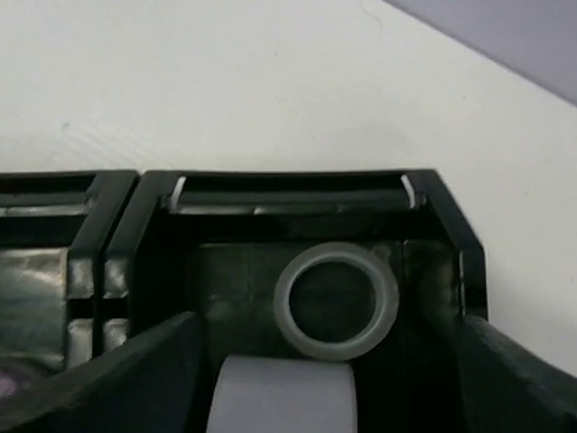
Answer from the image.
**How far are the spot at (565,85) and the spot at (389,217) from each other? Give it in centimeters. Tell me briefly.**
The 3D distance between the spot at (565,85) and the spot at (389,217) comes to 12.6 centimeters.

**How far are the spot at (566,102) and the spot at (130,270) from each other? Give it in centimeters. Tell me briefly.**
The 3D distance between the spot at (566,102) and the spot at (130,270) comes to 22.0 centimeters.

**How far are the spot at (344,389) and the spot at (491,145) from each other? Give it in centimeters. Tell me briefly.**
The 3D distance between the spot at (344,389) and the spot at (491,145) comes to 15.0 centimeters.

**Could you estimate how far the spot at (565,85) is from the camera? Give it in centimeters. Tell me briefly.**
Relative to the camera, the spot at (565,85) sits at a depth of 26.2 centimeters.

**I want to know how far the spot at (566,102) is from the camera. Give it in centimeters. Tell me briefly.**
The camera is separated from the spot at (566,102) by 26.3 centimeters.

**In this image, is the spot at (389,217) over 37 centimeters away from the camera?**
No

